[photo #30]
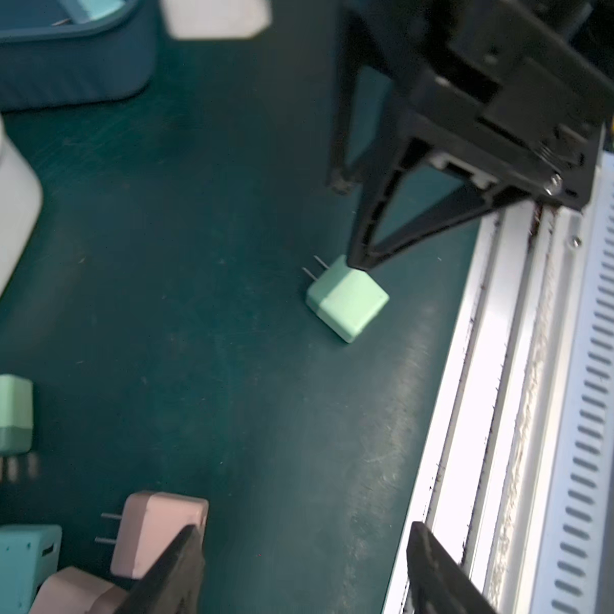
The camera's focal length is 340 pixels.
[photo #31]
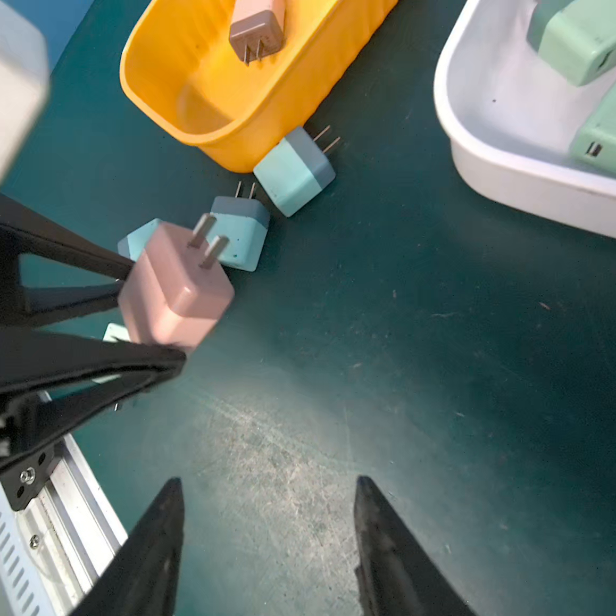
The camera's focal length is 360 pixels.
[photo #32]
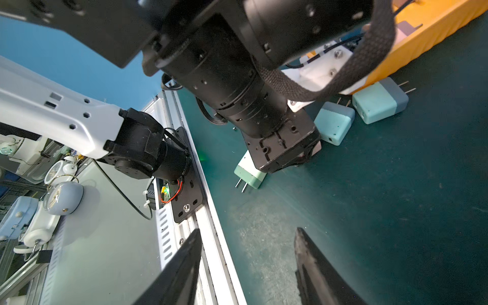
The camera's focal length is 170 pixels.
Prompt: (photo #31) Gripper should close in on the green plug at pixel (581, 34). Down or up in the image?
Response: up

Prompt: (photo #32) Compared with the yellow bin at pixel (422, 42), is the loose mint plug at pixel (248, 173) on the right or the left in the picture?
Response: left

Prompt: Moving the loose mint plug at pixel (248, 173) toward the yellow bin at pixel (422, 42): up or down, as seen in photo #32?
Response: up

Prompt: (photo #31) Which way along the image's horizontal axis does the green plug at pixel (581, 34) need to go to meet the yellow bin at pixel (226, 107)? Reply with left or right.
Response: left

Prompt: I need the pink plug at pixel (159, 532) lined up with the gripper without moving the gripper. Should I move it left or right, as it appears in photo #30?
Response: right

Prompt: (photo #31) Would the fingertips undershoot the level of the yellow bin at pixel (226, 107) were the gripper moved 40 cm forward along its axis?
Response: No

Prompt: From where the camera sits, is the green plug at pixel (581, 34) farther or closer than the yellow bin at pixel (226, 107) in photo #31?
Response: closer

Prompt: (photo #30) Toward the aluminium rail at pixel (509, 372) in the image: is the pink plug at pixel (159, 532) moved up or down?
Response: up

